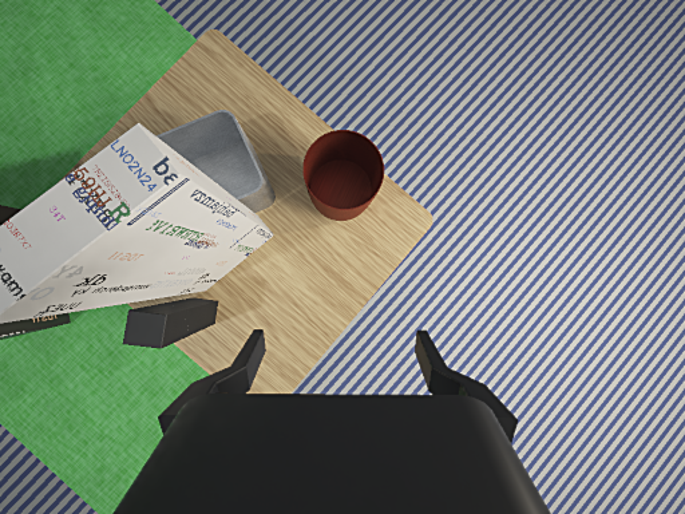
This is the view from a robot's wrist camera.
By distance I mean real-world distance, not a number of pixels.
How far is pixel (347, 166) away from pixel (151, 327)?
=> Around 12.4 inches.
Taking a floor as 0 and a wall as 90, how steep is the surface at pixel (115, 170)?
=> Around 0°.
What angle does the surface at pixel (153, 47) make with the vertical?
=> Around 90°.
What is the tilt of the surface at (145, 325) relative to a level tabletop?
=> Around 0°.
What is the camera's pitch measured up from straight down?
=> Around 4°.
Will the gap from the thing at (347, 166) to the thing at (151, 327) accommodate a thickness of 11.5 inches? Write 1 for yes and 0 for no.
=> 0
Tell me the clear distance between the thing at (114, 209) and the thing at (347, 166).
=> Around 2.8 inches.
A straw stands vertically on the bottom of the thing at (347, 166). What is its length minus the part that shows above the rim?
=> Around 3.2 inches.
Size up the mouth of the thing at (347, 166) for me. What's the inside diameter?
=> Around 3.8 inches.
